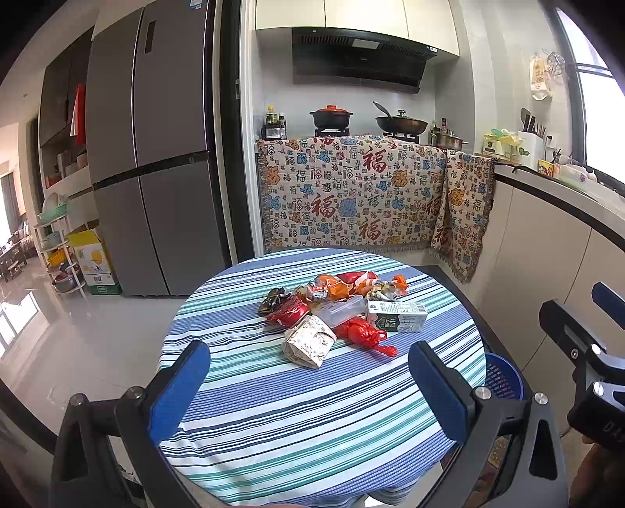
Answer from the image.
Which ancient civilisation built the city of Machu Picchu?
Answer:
The Inca
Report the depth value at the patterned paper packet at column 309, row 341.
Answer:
Approx. 0.391 metres
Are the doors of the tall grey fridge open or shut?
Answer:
Shut
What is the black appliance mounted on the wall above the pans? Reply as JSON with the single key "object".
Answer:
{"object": "range hood"}
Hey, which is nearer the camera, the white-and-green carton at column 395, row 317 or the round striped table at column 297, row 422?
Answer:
The round striped table
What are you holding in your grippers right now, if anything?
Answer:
Your grippers aren't holding anything.
